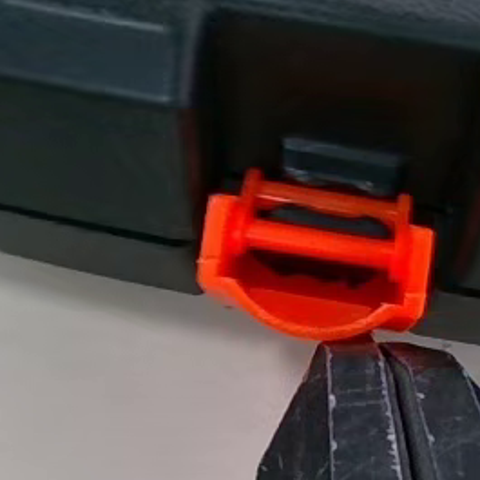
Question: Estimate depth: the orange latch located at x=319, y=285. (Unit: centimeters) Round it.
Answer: 9 centimeters

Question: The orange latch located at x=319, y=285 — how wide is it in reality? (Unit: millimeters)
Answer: 17 millimeters

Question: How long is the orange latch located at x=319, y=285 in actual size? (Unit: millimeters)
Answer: 26 millimeters

